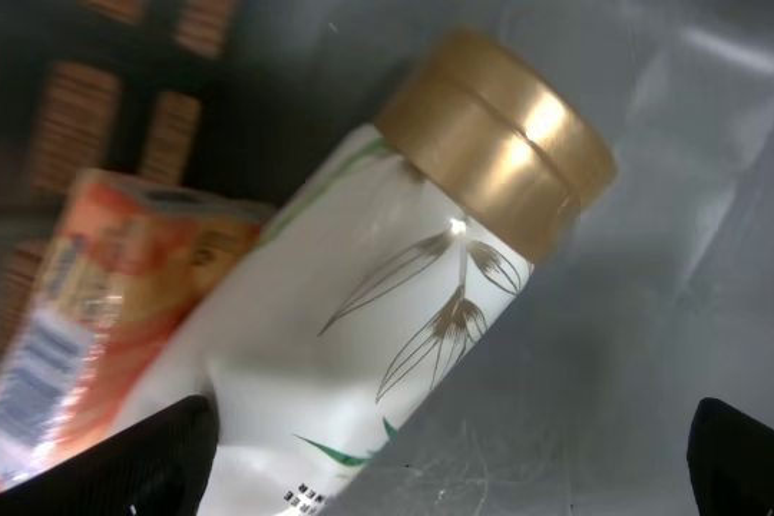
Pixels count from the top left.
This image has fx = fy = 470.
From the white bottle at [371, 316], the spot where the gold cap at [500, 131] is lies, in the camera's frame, 2.3 cm to the right, 3.2 cm up and 0.5 cm back.
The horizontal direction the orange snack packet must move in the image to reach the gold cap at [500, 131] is right.
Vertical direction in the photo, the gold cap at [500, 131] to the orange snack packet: down.
